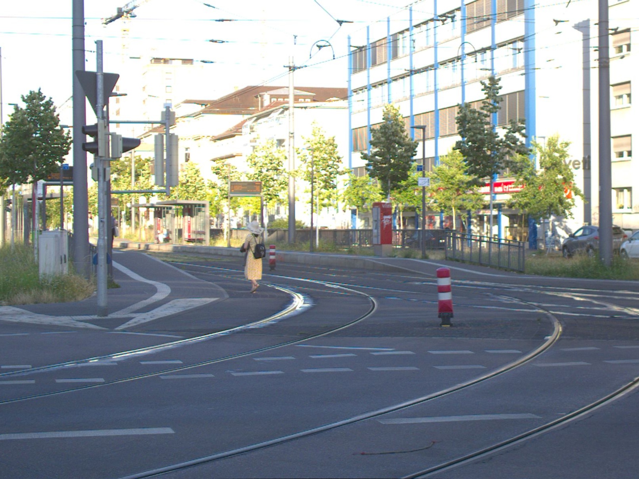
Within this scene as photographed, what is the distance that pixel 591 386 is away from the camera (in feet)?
41.0

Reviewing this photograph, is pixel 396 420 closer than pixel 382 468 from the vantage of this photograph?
No

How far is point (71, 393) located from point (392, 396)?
2.97 meters

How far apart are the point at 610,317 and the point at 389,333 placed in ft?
13.7

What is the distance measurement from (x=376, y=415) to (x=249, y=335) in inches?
292

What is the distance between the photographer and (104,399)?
1181cm

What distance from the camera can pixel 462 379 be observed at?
13145 mm

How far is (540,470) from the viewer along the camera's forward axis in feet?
27.5

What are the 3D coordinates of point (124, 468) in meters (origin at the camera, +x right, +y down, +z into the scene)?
(-1.23, 1.44, 8.65)

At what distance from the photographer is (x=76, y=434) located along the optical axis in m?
9.89

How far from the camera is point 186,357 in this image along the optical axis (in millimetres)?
15529

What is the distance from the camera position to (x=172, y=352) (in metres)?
16.2

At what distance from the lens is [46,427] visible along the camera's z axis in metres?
10.3

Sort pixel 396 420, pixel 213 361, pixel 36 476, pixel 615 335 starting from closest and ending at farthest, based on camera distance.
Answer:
pixel 36 476 < pixel 396 420 < pixel 213 361 < pixel 615 335

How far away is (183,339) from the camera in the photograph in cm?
1784

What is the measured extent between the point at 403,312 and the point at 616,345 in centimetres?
641

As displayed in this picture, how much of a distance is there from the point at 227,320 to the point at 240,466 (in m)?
12.1

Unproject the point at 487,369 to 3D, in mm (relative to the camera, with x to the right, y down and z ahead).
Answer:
(1706, 1315, 13926)

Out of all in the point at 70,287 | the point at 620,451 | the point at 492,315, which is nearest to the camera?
the point at 620,451

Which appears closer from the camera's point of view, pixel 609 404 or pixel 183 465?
pixel 183 465

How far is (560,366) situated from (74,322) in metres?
9.13

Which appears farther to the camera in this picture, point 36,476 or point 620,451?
point 620,451

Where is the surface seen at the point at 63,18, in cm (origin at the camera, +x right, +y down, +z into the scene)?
(-483, -414, 2580)
